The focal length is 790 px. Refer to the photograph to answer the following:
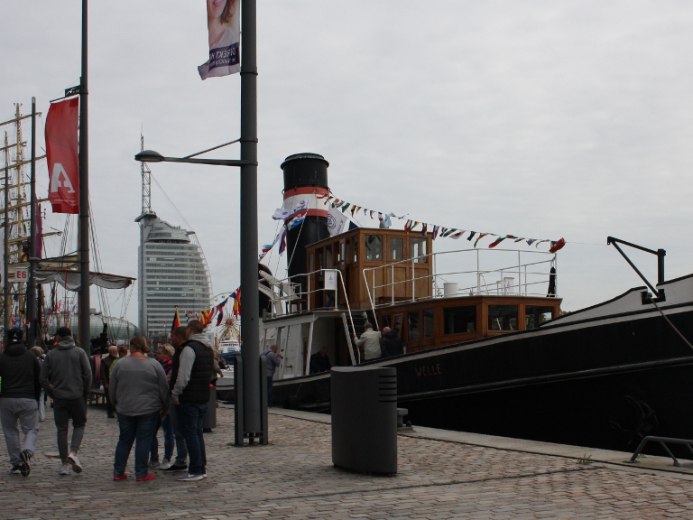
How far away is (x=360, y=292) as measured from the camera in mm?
17150

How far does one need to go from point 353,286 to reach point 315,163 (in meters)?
5.95

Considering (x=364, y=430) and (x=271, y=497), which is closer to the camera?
(x=271, y=497)

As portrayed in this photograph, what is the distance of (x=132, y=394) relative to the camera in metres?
7.76

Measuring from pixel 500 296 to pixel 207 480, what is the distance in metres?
8.18

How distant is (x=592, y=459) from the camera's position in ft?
27.5

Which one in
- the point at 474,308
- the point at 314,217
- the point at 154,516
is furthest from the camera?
the point at 314,217

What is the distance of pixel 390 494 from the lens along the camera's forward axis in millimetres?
6700

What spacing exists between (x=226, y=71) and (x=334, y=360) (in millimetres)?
8904

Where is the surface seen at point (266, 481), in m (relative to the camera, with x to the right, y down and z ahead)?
(-0.75, 2.09, 7.46)

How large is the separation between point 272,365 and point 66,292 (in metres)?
21.0

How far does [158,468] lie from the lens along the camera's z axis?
28.4ft

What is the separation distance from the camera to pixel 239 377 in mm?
10382

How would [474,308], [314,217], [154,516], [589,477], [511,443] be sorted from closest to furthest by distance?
[154,516]
[589,477]
[511,443]
[474,308]
[314,217]

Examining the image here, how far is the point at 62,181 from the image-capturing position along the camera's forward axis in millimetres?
15538

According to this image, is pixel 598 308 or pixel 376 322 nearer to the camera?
pixel 598 308

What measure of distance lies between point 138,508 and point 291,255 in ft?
52.9

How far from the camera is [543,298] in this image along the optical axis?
14.9 m

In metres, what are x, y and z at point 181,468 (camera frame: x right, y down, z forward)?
(-1.73, 2.20, 8.40)

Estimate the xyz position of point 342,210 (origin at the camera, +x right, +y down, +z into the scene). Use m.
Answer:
(-0.10, -1.34, 21.38)

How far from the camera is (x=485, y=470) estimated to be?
25.8ft

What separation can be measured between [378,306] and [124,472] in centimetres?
920

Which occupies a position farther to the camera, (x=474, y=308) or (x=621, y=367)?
(x=474, y=308)
